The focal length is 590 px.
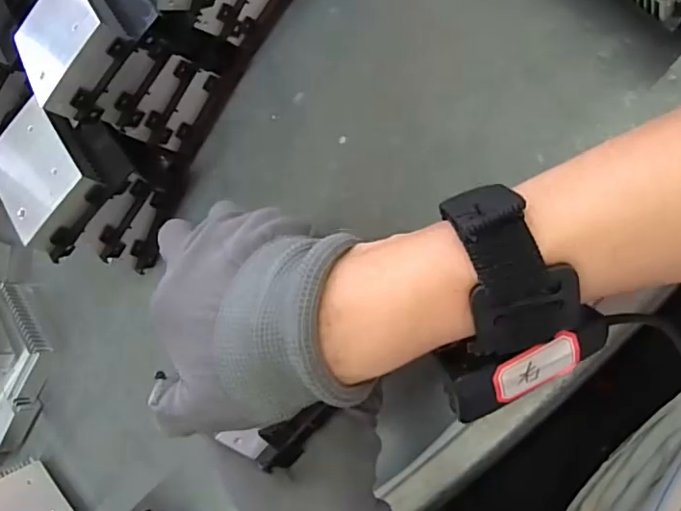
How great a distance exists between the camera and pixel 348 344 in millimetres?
190

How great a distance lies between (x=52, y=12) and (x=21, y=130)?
8.3 cm

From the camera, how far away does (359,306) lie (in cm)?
18.7

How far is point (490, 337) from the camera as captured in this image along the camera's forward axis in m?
0.185

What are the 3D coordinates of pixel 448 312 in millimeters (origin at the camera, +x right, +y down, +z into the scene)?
(34, 18, 182)

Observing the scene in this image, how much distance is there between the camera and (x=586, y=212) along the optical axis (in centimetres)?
17.4

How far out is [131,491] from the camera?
42.1 centimetres

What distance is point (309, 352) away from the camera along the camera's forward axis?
192mm

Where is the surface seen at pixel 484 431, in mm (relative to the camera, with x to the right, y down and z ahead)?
(81, 103, 322)

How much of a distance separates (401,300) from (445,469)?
7.65 inches

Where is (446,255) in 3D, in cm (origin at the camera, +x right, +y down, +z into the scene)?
(3.3, 0.0, 18.5)

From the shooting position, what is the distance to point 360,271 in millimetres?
195

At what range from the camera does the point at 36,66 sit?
313mm

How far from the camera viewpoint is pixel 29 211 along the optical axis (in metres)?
0.335
